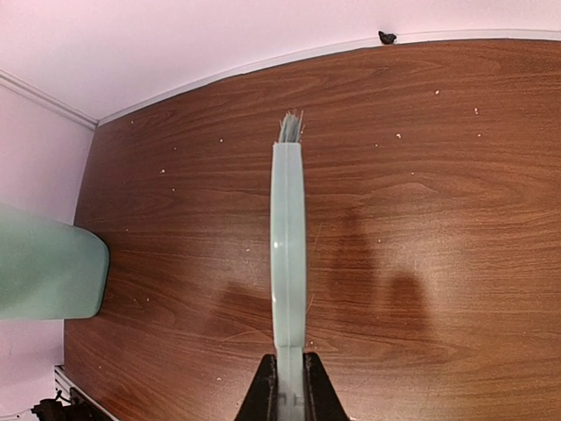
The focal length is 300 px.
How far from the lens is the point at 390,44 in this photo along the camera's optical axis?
396 millimetres

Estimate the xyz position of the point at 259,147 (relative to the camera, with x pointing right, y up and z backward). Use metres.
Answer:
(-0.037, 0.091, -0.440)

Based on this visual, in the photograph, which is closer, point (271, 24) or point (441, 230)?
point (441, 230)

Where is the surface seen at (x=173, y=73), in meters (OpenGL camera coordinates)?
(-0.231, 0.280, -0.544)

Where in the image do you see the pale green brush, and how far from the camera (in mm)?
[287, 246], 85 mm

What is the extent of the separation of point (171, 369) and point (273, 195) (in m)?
0.459

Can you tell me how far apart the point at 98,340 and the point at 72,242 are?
227mm

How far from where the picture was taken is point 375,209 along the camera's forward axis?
1.140ft

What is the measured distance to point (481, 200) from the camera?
0.963ft

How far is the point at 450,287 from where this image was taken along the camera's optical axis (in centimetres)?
28.9

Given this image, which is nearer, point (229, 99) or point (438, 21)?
point (438, 21)

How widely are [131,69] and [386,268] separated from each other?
0.608m

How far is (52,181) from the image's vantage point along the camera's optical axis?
2.062ft

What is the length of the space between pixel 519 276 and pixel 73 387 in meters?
0.934

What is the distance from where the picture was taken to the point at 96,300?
0.513 meters

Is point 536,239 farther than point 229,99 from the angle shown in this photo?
No

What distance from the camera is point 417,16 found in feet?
1.157

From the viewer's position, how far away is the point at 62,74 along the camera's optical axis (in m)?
0.517
